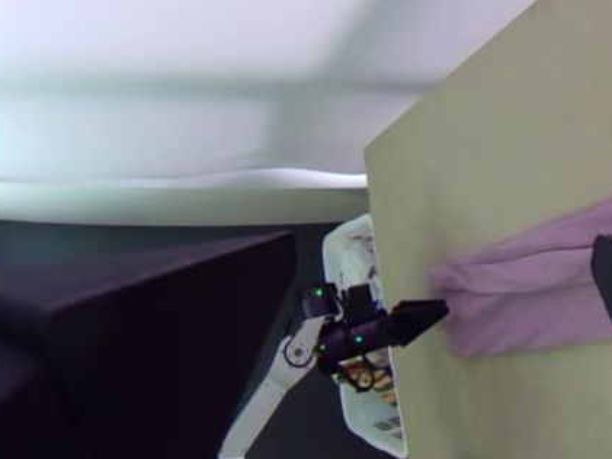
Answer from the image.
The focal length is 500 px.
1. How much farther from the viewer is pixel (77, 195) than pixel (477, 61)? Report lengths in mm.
806
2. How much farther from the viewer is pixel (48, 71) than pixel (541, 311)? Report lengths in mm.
213
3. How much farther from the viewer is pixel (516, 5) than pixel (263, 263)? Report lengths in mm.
541
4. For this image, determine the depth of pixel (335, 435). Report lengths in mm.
1802
